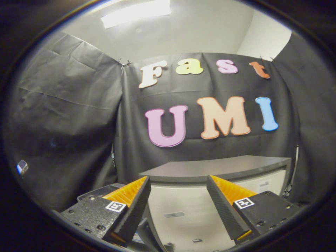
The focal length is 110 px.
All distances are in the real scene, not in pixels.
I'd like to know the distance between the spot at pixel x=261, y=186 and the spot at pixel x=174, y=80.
Around 71.3 cm.

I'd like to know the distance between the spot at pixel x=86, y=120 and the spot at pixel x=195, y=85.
Around 70.6 cm.

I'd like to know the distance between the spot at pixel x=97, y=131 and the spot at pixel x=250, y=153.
Around 91.9 cm.

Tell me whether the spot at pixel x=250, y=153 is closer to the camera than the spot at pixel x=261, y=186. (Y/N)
N

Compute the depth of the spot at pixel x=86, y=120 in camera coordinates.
Roughly 58.7 cm from the viewpoint.

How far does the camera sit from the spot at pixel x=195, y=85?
Estimated at 61.9 cm.

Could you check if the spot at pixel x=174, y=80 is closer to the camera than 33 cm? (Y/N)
N

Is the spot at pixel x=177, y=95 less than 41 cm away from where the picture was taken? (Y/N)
N

